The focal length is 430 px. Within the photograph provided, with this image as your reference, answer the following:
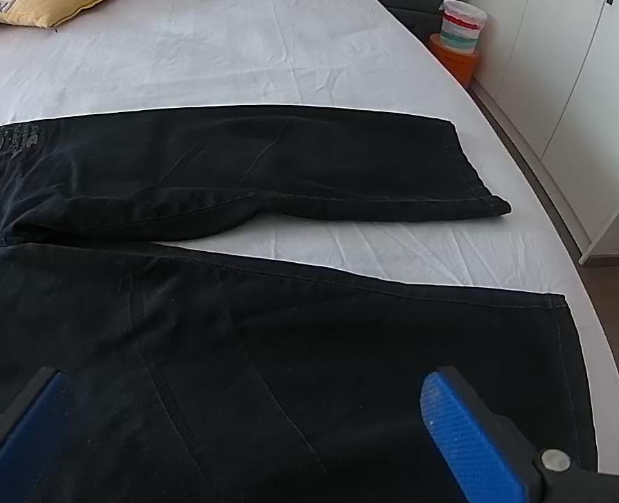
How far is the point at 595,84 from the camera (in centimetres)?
112.0

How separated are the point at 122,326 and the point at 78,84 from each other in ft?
1.530

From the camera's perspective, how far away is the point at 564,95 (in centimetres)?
129.5

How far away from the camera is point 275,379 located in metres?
0.294

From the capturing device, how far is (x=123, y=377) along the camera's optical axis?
0.276 m

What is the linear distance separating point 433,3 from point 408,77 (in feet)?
4.556

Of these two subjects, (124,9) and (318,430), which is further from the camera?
(124,9)

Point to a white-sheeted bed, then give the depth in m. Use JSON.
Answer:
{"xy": [246, 57], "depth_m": 0.657}

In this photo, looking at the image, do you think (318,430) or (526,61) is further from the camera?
(526,61)

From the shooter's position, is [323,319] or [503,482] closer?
[503,482]

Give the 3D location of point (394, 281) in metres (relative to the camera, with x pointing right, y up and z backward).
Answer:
(0.075, -0.026, -0.368)

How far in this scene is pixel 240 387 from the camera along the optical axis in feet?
0.939

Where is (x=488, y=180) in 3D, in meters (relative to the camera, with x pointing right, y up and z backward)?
(0.232, 0.089, -0.509)

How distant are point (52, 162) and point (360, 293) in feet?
1.181

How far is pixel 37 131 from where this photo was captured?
0.460 meters

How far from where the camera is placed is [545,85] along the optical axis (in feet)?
4.554

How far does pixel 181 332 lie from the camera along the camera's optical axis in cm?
30.7

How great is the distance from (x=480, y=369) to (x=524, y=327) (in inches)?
2.72
